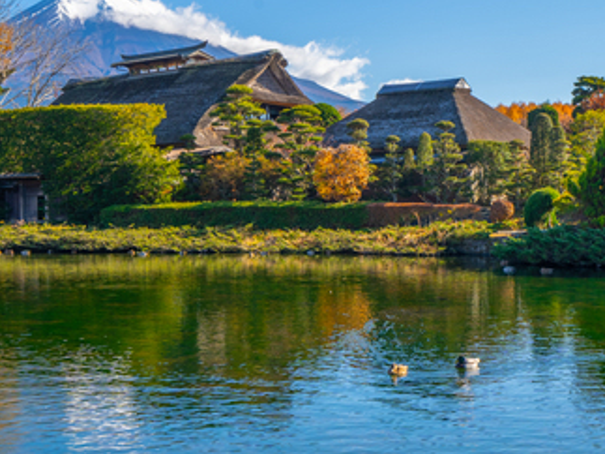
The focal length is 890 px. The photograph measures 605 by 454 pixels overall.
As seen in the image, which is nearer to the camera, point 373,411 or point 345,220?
point 373,411

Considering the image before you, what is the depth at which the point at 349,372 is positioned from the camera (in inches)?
430

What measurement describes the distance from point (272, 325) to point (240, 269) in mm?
11380

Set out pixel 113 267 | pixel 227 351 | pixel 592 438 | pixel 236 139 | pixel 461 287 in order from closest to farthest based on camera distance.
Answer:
pixel 592 438 < pixel 227 351 < pixel 461 287 < pixel 113 267 < pixel 236 139

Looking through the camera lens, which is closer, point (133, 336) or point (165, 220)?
point (133, 336)

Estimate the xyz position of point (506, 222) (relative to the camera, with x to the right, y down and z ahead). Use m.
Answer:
(7.61, -0.17, 32.77)

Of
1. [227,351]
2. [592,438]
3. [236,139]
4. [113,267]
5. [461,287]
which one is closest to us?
[592,438]

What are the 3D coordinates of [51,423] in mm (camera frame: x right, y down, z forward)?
(-2426, 1897, 8712)

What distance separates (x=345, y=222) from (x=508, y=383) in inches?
961

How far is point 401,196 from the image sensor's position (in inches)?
1509

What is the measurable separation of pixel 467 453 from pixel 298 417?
1.90 m

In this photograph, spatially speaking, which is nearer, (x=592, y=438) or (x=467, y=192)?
(x=592, y=438)

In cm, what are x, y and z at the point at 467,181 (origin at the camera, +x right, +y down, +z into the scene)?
(681, -189, 3639)

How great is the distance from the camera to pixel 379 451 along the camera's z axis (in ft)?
25.0

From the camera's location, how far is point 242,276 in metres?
23.6

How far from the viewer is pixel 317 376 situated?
1073 cm

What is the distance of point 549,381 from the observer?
1023 cm

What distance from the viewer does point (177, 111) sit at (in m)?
47.6

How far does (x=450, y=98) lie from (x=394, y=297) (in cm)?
2634

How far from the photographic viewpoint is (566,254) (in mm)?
25207

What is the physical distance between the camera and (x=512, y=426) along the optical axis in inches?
328

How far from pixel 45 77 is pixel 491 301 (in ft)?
158

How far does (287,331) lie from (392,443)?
6.44m
